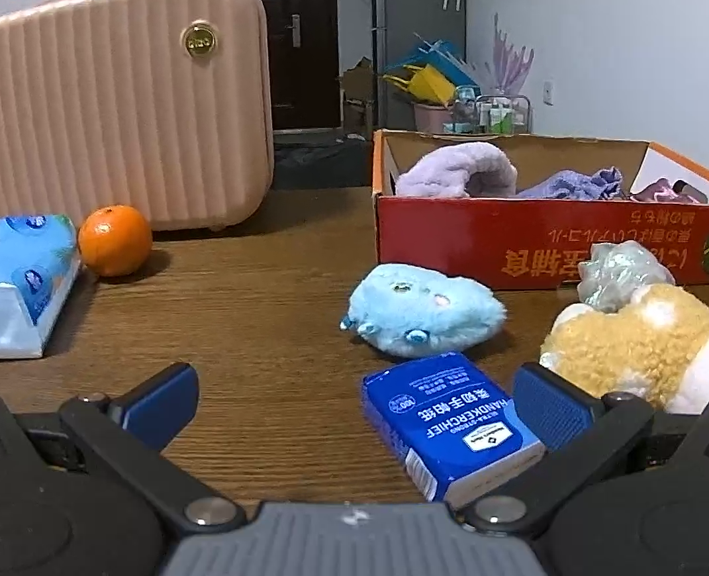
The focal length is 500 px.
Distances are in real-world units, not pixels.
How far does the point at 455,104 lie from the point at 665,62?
1.253 metres

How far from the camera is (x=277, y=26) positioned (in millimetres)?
4116

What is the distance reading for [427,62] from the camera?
8.134 feet

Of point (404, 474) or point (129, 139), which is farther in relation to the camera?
point (129, 139)

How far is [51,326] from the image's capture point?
0.296 m

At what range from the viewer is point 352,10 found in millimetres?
4096

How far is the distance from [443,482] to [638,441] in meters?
0.101

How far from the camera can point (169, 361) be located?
0.281 meters

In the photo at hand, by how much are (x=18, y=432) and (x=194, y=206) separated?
0.368 metres

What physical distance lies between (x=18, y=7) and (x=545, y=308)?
3.000 m

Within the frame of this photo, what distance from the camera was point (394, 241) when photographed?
0.327 m

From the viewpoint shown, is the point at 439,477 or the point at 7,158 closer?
the point at 439,477

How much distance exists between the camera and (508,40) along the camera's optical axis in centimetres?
202.9

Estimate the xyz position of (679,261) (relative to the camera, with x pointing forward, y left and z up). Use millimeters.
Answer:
(323, -250, 15)

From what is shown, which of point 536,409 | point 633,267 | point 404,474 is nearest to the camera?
point 536,409

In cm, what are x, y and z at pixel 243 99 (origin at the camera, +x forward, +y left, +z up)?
(38.5, 9.3, 15.6)

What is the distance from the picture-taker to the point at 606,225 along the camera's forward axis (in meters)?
0.311

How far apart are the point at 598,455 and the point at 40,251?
349 millimetres

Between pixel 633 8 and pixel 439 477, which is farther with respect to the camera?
pixel 633 8

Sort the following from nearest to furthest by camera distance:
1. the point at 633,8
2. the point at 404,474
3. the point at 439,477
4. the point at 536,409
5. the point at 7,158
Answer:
the point at 536,409, the point at 439,477, the point at 404,474, the point at 7,158, the point at 633,8

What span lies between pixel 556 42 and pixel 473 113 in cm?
47.8

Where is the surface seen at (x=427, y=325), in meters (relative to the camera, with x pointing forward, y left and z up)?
(0.257, -0.038, -0.020)

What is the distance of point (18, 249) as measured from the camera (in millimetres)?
289
